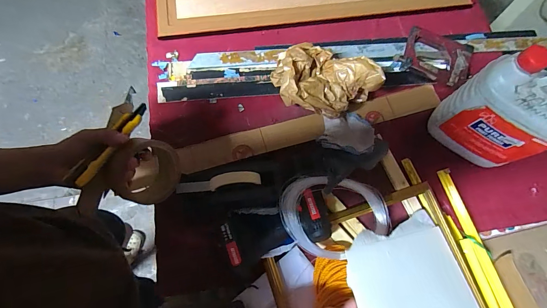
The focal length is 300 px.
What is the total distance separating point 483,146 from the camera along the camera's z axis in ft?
2.008

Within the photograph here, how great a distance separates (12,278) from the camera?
0.303 meters

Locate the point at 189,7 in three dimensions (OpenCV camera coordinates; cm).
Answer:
(-21.8, -37.7, 76.3)

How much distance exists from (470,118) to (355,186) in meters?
0.258

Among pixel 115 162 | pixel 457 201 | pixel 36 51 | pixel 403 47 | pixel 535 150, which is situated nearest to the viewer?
pixel 115 162

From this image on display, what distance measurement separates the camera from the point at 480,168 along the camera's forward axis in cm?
69.0

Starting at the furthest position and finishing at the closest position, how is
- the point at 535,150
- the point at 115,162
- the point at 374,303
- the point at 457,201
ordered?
1. the point at 457,201
2. the point at 535,150
3. the point at 374,303
4. the point at 115,162

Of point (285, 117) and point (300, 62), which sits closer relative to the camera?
point (300, 62)

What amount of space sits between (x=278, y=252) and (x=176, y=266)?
0.209 metres

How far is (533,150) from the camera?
1.806 ft

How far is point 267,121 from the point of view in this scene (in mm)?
684

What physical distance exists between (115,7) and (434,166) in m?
1.824

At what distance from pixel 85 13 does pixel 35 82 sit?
1.551 feet

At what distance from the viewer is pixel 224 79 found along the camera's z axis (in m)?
0.709

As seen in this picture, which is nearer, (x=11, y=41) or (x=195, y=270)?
(x=195, y=270)

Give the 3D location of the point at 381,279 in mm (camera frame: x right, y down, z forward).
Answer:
(169, 198, 465)

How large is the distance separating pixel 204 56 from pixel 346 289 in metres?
0.587

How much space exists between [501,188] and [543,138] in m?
0.194

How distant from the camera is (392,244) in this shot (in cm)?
50.9

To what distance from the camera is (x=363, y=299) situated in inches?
17.24

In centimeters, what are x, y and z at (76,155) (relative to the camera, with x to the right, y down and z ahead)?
(-26.4, 0.2, 39.6)

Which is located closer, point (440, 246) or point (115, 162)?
point (115, 162)

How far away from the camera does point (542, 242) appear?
637 millimetres
